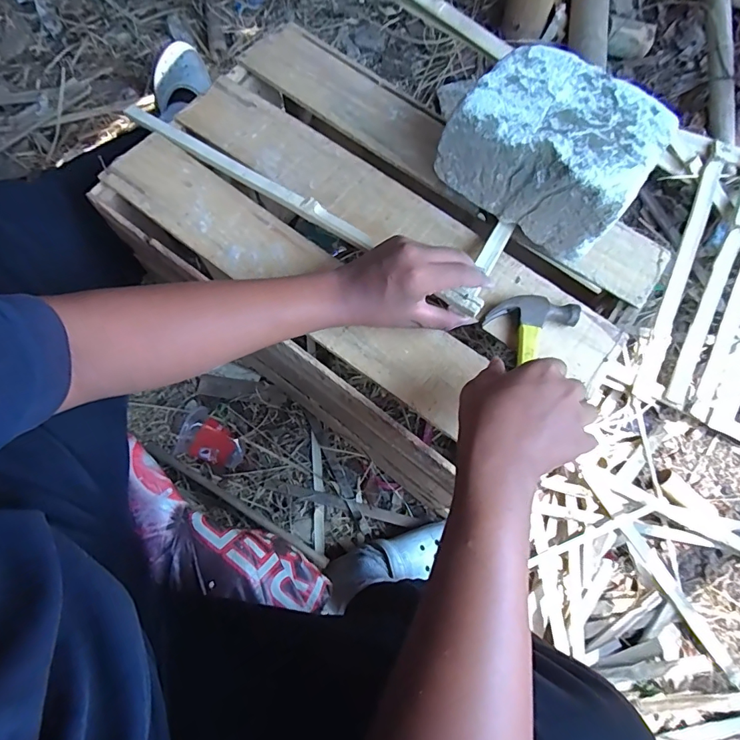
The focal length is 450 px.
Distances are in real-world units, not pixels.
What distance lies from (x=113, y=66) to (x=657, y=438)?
50.70 inches

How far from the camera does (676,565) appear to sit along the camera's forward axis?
29.27 inches

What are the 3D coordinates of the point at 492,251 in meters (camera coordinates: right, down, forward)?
(0.131, -0.128, 0.486)

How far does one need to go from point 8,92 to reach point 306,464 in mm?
928

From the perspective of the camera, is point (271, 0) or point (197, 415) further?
point (271, 0)

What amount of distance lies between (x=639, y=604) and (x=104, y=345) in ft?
2.759

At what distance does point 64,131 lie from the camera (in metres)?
0.896

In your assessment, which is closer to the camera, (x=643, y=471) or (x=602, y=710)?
(x=602, y=710)

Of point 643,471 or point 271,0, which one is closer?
point 643,471

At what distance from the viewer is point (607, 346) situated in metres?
0.485

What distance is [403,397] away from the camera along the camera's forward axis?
1.506 ft

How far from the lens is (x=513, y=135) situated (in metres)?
0.432

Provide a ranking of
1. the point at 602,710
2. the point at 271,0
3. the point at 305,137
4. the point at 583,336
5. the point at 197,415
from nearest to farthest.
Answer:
the point at 602,710 → the point at 583,336 → the point at 305,137 → the point at 197,415 → the point at 271,0

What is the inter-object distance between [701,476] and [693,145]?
0.592m

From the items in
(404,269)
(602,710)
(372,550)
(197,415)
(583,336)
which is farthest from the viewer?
(197,415)

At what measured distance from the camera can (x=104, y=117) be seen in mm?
910

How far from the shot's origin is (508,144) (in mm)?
436

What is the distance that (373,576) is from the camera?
61.5cm

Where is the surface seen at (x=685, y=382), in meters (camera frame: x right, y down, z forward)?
(0.557, 0.022, 0.798)

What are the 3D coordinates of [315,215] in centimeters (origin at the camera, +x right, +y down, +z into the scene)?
(-5.9, -16.7, 48.9)

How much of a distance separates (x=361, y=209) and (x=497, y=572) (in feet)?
1.339

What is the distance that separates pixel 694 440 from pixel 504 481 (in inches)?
27.32

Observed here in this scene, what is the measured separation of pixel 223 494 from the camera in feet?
2.519
